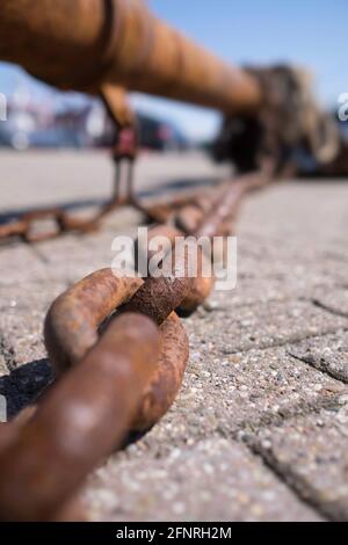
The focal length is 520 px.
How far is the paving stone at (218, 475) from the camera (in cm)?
25.2
